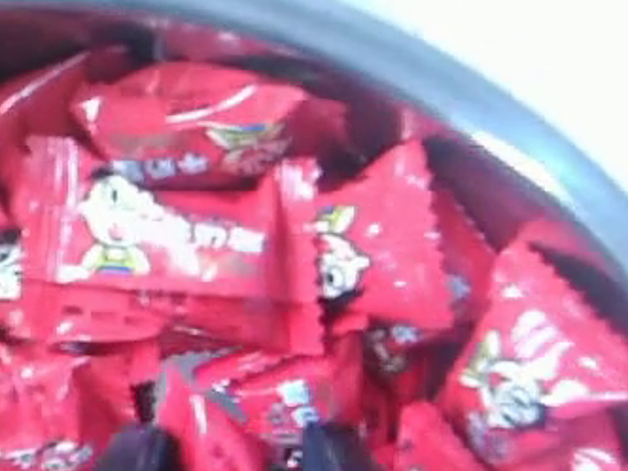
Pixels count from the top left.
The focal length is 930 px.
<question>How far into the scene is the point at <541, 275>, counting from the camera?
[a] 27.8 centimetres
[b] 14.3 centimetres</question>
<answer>[b] 14.3 centimetres</answer>
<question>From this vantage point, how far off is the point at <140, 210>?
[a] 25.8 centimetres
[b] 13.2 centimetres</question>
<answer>[b] 13.2 centimetres</answer>
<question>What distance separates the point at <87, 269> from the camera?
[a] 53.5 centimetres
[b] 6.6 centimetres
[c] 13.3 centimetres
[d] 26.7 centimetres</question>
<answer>[c] 13.3 centimetres</answer>
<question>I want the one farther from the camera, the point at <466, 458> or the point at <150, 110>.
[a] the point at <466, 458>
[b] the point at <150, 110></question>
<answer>[a] the point at <466, 458></answer>
